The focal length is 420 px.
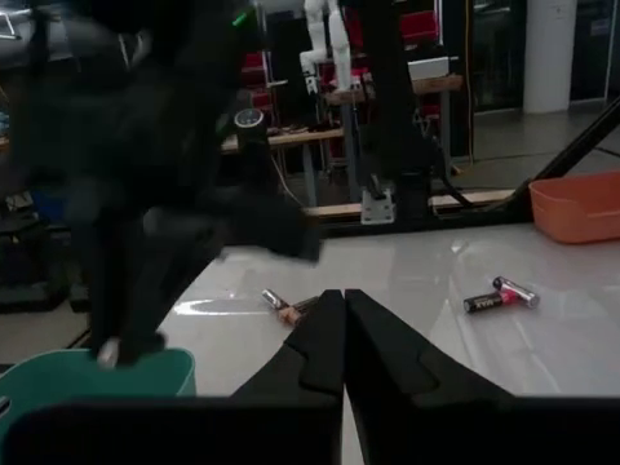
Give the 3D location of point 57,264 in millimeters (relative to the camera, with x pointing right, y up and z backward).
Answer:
(-1521, -191, -2467)

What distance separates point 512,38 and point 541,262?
199.41 inches

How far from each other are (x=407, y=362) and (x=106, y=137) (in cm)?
14.4

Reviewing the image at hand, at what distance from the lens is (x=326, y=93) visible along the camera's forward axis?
2.625 metres

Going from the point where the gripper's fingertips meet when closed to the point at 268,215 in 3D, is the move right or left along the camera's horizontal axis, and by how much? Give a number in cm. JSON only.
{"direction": "left", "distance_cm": 2.7}

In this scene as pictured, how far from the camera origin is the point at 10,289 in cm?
250.5

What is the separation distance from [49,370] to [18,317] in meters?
2.642

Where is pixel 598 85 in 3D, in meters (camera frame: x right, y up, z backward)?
(3.214, 1.633, -4.696)

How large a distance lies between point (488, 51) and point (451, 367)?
545.2 centimetres

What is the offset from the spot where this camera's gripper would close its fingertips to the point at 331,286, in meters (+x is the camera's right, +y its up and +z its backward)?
(0.018, -0.045, -0.399)

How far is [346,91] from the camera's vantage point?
252.0cm

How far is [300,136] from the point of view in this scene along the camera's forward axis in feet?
9.096

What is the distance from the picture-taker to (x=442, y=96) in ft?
8.807

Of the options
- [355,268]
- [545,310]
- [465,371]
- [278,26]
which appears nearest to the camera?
[465,371]

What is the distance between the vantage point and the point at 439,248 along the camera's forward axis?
0.569 metres

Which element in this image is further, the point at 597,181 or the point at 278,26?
the point at 278,26

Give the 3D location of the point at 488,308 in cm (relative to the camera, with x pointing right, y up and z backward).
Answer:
(17.7, -7.5, -41.6)

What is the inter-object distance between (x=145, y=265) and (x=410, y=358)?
172 mm

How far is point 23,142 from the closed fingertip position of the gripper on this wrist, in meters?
0.143

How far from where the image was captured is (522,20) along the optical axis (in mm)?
4554

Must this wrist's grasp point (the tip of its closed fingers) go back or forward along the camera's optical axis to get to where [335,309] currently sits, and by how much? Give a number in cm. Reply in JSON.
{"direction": "back", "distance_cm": 1.8}

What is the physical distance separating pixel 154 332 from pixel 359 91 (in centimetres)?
248.2

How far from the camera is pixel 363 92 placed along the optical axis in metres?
2.506

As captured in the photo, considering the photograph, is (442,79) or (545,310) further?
(442,79)

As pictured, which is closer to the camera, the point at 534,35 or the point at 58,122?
the point at 58,122

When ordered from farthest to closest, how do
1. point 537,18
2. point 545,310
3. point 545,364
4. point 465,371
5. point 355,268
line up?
point 537,18 > point 355,268 > point 545,310 > point 545,364 > point 465,371

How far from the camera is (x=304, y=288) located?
1.683 feet
